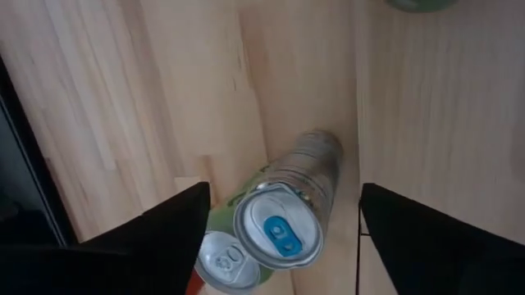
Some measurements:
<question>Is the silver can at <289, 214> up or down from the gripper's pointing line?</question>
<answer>Down.</answer>
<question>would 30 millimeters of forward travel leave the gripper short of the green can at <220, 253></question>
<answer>Yes.</answer>
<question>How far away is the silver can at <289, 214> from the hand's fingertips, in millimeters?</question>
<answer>Roughly 40 millimeters.</answer>
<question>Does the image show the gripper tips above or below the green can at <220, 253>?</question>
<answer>Above.</answer>
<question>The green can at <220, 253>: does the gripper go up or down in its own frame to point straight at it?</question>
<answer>Down.</answer>
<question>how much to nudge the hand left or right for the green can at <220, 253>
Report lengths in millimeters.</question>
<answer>Left: 41 millimeters.</answer>
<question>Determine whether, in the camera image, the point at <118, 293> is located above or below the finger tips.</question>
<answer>Below.</answer>
